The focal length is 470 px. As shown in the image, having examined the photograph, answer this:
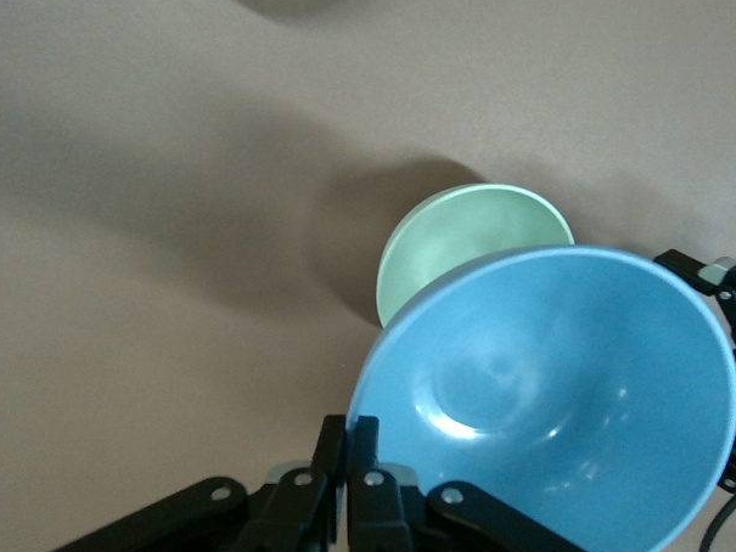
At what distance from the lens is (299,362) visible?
0.366 meters

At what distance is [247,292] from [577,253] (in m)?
0.248

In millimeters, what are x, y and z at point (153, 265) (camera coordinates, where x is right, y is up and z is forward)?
(-144, 7, 320)

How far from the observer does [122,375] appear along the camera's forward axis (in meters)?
0.348

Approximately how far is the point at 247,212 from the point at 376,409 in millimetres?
188

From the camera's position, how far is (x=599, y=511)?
177 millimetres

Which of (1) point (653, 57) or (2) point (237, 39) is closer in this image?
(2) point (237, 39)

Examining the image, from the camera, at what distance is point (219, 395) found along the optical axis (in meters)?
0.367

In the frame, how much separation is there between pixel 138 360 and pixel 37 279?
84 millimetres

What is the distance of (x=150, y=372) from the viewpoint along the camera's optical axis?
351 millimetres

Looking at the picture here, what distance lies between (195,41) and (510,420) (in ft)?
0.866

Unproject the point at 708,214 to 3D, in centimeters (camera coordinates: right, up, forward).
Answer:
(27.4, 4.9, 36.9)

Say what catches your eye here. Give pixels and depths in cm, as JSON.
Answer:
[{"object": "blue bowl", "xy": [557, 393], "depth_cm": 19.5}, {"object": "green bowl", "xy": [461, 243], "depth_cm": 32.8}]

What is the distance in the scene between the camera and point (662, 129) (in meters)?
0.335

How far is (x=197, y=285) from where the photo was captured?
0.330 m

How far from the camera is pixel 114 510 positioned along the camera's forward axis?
0.395 meters

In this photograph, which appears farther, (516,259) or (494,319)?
(494,319)

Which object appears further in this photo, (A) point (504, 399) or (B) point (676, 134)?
(B) point (676, 134)
